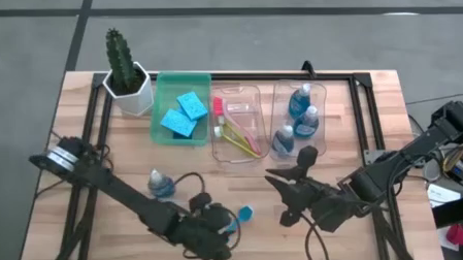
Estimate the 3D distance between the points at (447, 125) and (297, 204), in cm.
33.2
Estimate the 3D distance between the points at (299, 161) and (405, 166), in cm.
20.7
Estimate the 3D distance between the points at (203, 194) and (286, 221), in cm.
24.3
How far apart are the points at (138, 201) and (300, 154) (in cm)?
36.5
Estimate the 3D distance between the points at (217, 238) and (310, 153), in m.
0.33
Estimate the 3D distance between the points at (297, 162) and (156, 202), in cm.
32.4
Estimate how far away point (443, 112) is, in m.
0.67
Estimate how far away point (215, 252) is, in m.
0.82
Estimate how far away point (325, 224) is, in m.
0.62
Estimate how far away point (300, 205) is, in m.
0.69
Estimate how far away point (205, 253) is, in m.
0.72
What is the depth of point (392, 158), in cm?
66.1
